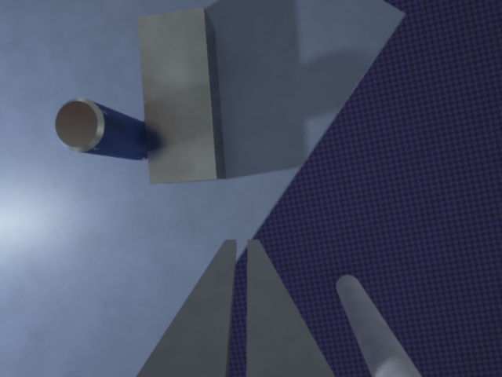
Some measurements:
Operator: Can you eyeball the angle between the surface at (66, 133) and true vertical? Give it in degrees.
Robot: 90
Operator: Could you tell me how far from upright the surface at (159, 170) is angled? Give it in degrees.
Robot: 90
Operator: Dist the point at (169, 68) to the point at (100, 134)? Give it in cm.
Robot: 12
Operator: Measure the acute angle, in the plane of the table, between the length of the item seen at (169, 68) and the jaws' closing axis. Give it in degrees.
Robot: 86
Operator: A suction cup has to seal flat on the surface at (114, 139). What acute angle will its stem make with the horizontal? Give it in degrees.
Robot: 0
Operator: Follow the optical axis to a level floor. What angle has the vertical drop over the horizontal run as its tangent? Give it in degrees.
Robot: 82
